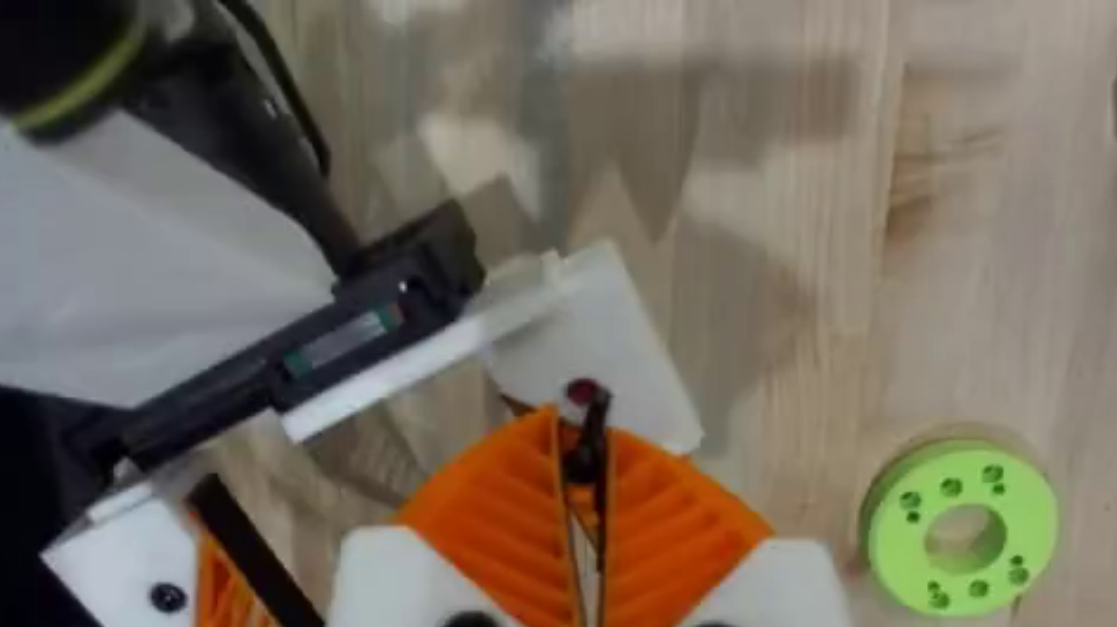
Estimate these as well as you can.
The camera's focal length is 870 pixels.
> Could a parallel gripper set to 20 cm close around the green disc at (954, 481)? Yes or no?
Yes.
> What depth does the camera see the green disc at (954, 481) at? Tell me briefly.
40.2 cm from the camera.
